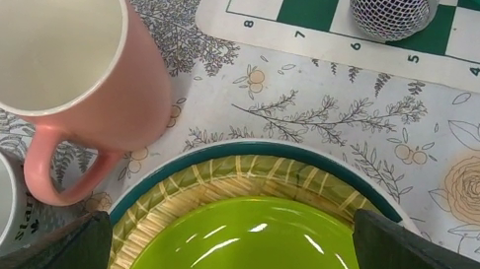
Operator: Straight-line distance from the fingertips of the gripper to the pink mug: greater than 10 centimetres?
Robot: Yes.
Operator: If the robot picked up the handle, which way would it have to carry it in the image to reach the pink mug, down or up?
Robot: up
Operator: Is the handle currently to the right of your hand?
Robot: No.
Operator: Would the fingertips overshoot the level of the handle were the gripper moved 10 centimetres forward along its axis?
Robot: Yes.
